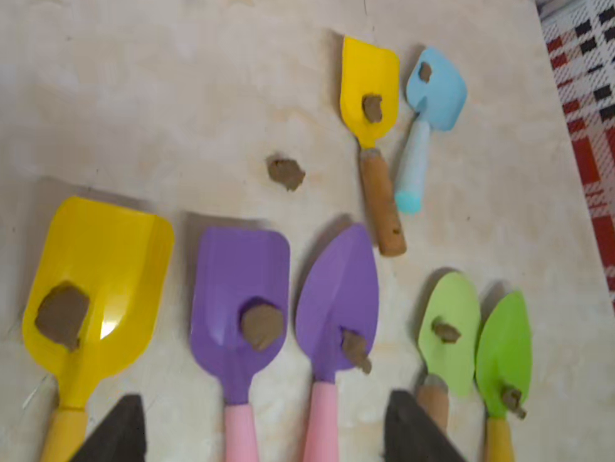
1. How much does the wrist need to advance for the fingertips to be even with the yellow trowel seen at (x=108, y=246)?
140 millimetres.
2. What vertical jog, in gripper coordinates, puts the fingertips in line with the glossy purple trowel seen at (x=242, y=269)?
Down by 93 millimetres.
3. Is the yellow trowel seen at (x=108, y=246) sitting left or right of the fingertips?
Left.
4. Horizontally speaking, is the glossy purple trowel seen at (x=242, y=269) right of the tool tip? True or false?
False.
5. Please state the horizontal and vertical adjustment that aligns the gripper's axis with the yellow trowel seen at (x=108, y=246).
Left by 90 millimetres / down by 57 millimetres.
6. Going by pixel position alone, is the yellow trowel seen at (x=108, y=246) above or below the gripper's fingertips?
Above.
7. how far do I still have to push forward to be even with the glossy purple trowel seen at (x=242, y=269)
165 millimetres.
